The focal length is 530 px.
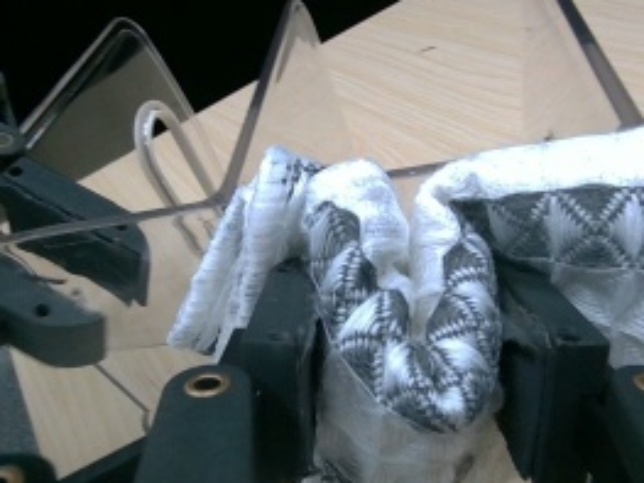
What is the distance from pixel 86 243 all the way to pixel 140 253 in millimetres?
12

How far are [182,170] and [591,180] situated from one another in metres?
0.38

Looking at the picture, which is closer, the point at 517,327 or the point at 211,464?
the point at 211,464

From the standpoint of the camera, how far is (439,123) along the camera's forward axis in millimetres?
369

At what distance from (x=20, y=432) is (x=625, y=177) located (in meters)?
1.31

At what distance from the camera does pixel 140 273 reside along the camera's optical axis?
131 millimetres

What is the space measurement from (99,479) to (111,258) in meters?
0.08

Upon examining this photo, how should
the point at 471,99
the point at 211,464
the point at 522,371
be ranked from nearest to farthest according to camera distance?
1. the point at 211,464
2. the point at 522,371
3. the point at 471,99

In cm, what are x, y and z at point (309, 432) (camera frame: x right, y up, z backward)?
(-0.2, -2.6, -7.1)

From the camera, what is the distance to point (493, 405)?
0.245 feet

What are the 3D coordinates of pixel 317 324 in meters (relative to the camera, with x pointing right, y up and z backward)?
(-0.001, -0.012, -0.075)

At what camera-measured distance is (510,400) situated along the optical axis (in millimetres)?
72

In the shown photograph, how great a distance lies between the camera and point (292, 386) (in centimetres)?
6.5

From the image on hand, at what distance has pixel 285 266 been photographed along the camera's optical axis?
8.8 cm

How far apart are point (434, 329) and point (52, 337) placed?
8.3 cm

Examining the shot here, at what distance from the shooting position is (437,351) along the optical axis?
0.224ft

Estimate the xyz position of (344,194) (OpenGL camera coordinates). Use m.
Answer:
(0.004, 0.007, -0.082)

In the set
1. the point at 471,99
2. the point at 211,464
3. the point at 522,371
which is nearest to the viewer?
the point at 211,464

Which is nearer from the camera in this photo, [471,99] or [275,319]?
[275,319]

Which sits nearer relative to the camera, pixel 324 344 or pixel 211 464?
pixel 211 464

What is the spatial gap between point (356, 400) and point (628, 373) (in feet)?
0.11

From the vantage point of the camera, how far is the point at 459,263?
7.5 centimetres

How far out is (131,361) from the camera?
284mm
